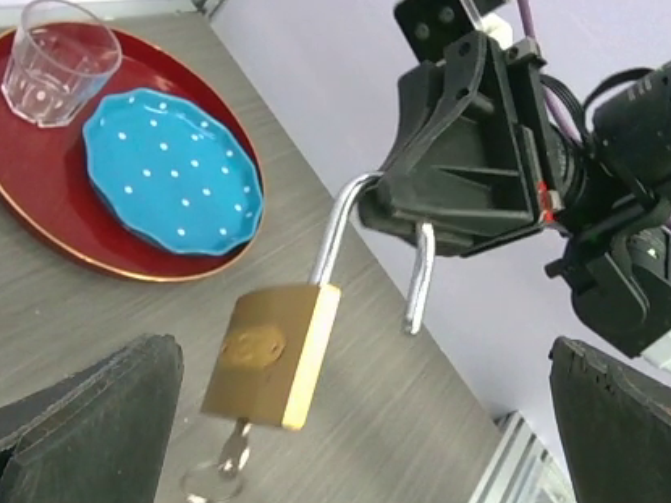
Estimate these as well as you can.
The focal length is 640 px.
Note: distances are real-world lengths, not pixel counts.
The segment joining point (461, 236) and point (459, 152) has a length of 0.038m.
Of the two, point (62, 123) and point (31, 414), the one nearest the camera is point (31, 414).
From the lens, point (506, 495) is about 0.792m away.
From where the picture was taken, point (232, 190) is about 0.721m away.
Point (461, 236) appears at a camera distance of 0.289m.
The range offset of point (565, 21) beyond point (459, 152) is 0.395m.
